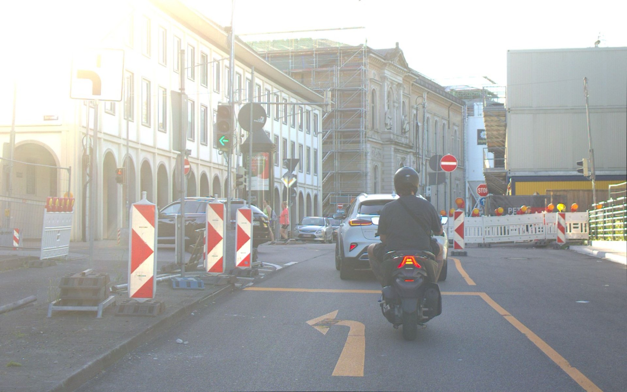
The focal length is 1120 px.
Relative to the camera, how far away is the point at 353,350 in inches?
412

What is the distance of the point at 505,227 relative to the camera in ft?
131

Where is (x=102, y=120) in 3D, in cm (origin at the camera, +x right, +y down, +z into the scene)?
(-823, -280, 4411)

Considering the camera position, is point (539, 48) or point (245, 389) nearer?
point (245, 389)

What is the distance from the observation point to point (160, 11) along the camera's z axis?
52385 millimetres

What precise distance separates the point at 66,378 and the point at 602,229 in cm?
3183

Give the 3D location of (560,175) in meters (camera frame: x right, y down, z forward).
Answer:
(11.89, -0.79, 53.37)

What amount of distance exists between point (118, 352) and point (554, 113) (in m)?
43.9

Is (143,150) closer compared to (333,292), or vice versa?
(333,292)

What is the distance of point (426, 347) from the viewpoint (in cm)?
1074

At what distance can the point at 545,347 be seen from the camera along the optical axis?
430 inches

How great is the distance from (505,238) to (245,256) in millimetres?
22093

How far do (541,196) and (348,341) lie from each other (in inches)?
1343

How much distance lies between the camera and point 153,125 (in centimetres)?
5116

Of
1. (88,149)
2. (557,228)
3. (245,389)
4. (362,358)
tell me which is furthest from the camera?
(88,149)

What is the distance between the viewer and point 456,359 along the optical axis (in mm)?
10093

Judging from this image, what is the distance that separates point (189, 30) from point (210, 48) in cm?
374

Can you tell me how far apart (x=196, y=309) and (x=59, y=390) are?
5.25m

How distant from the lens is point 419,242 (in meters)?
11.0

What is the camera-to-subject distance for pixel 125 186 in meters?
47.3

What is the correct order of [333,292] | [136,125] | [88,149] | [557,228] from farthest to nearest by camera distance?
[136,125] > [88,149] > [557,228] > [333,292]

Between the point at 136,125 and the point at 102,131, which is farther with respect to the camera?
the point at 136,125

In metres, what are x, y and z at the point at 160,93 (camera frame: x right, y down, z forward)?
(-7.05, -4.59, 52.34)
